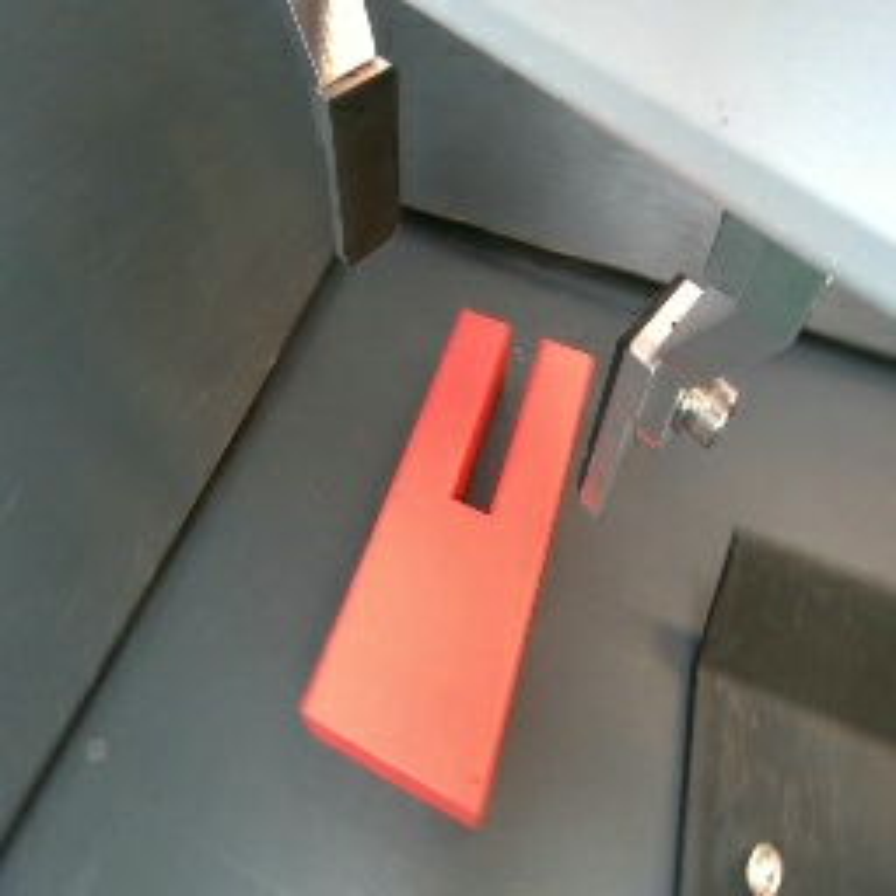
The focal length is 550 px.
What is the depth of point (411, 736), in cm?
17.4
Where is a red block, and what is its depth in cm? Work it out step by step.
Location: (414, 677)
Endpoints: (372, 532), (533, 591)
Apparent size = √((533 − 372)² + (591 − 532)²) = 171 px
True size ≈ 6.1 cm
Depth = focal length × true size / apparent size = 550 × 6.1 / 171 = 19.6 cm
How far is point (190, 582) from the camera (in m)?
0.22
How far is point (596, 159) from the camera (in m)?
0.28
